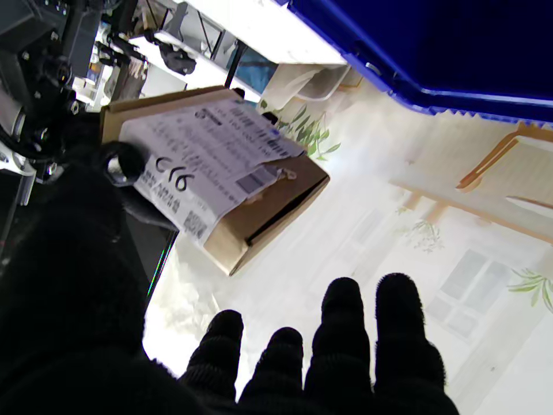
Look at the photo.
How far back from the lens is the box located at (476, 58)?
Close to 0.295 m.
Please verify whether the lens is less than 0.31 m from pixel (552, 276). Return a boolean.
false
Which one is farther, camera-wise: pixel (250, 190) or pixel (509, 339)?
Pixel (509, 339), it's more distant.
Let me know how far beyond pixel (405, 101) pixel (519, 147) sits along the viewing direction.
Around 0.307 m, I think.
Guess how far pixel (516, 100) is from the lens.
Roughly 0.264 m.
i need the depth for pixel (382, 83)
Around 0.323 m.
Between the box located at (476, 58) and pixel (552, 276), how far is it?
I'd say 0.429 m.
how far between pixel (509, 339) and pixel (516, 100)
roughly 0.434 m
